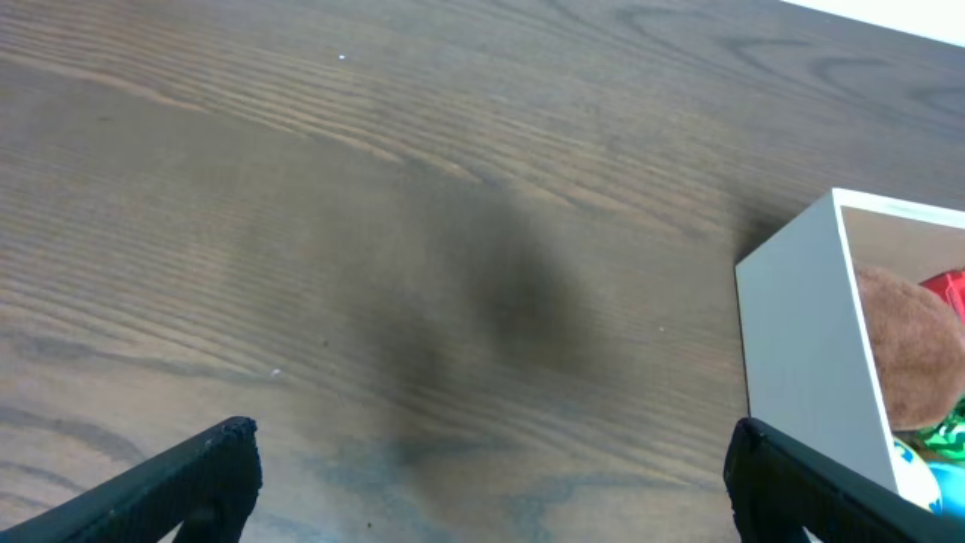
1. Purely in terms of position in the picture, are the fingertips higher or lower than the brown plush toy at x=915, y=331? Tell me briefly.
The fingertips are lower in the picture.
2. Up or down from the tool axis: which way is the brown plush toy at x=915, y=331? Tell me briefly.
Move the gripper down.
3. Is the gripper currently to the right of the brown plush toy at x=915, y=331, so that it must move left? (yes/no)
no
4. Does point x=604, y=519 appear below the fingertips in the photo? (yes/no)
Yes.
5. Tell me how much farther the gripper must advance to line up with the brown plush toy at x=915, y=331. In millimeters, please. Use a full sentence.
In the gripper's forward direction, the gap from the tips to the brown plush toy at x=915, y=331 measures 156 mm.
